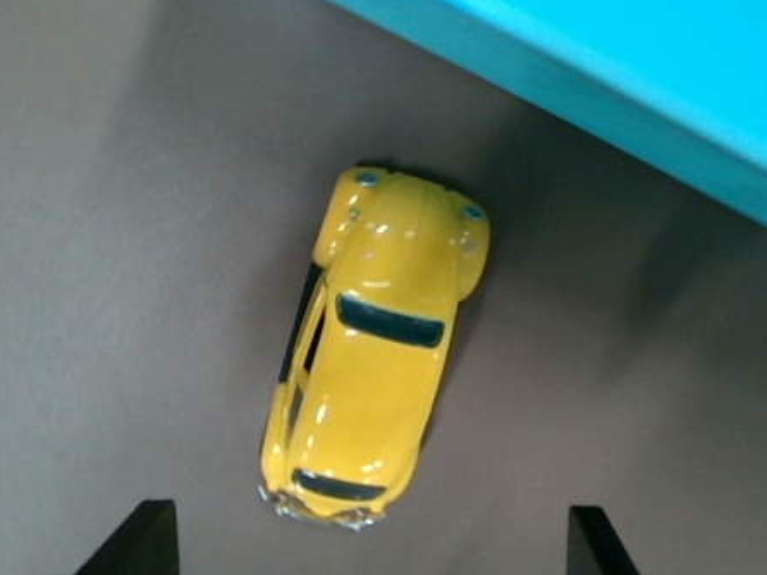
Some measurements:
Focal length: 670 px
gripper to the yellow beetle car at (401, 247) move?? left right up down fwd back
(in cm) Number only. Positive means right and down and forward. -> (0.5, -6.5, 2.6)
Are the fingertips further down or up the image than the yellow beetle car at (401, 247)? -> down
